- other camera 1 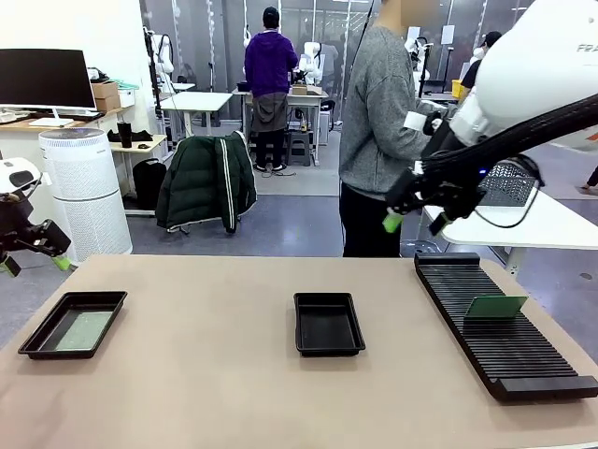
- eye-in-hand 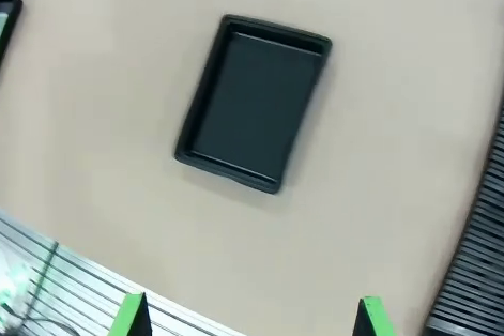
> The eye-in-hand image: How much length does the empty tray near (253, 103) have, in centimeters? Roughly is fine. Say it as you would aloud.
Nineteen centimetres.
